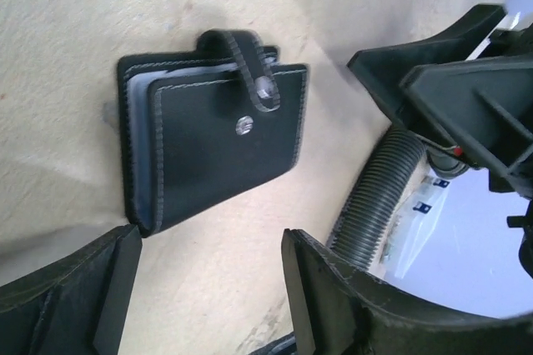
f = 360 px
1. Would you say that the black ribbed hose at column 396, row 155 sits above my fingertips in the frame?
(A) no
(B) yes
(B) yes
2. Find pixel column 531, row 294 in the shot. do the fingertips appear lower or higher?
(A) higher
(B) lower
(A) higher
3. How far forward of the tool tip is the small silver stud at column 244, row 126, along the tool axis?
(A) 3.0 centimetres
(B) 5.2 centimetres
(B) 5.2 centimetres
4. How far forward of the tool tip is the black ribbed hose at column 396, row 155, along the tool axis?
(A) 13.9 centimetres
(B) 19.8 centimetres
(B) 19.8 centimetres
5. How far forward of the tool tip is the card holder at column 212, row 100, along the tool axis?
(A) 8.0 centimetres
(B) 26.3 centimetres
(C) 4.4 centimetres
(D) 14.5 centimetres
(C) 4.4 centimetres
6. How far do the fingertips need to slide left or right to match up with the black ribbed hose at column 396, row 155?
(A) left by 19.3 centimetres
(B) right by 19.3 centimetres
(B) right by 19.3 centimetres
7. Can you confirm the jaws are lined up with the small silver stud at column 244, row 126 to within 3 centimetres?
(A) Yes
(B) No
(A) Yes
